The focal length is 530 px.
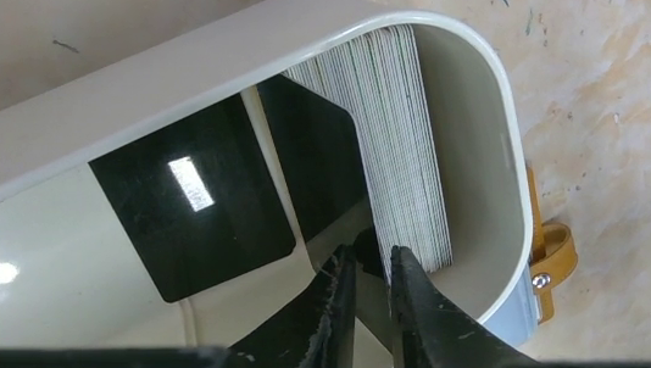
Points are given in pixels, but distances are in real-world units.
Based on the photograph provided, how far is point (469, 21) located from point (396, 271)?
12.4 centimetres

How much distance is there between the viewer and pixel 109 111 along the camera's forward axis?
119 millimetres

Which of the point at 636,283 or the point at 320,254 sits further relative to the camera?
the point at 636,283

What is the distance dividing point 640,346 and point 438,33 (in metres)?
0.324

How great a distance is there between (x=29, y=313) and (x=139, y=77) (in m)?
0.115

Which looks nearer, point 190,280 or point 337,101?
point 337,101

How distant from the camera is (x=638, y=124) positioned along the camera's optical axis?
255 millimetres

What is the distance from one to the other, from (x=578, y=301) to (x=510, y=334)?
6.2 cm

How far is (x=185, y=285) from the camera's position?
0.212 meters

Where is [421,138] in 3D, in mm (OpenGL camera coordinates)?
(26, 12, -141)

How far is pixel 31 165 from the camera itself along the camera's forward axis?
105mm

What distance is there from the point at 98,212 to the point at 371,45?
12.0 centimetres

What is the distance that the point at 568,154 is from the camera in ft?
0.816

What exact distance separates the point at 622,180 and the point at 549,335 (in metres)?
0.103

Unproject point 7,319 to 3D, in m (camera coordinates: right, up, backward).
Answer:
(-0.114, -0.049, -0.200)

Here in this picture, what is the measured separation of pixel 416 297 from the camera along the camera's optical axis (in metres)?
0.102

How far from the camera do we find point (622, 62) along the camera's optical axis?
9.26 inches

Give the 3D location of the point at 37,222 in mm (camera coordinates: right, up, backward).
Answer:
(-98, -13, -188)

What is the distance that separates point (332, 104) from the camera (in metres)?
0.140

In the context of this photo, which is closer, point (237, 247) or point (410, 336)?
point (410, 336)

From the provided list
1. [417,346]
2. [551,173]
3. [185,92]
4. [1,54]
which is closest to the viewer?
[417,346]

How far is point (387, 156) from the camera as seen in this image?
0.141m

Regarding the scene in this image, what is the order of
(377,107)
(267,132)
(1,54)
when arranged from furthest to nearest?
(267,132) > (1,54) > (377,107)
